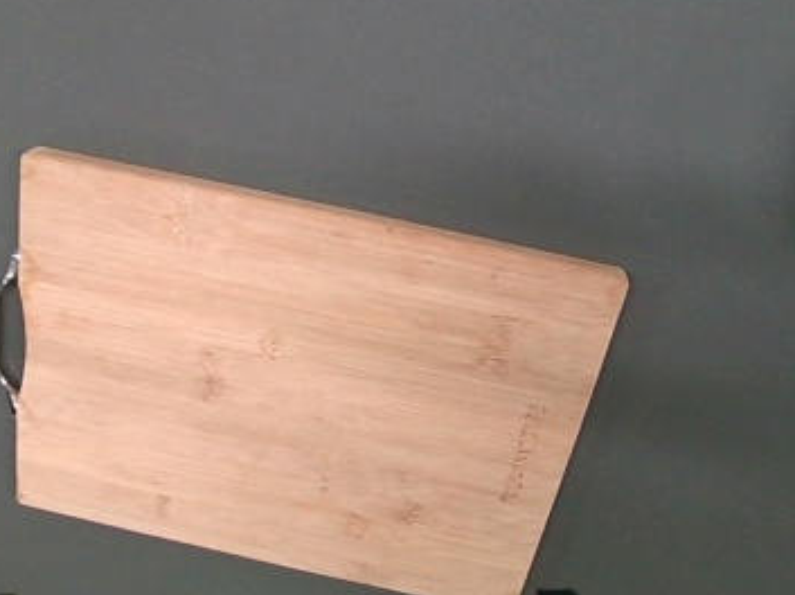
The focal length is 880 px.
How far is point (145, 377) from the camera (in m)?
0.517
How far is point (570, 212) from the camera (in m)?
0.457
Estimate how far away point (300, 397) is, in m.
0.508
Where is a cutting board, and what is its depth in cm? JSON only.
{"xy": [284, 377], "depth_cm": 50.4}
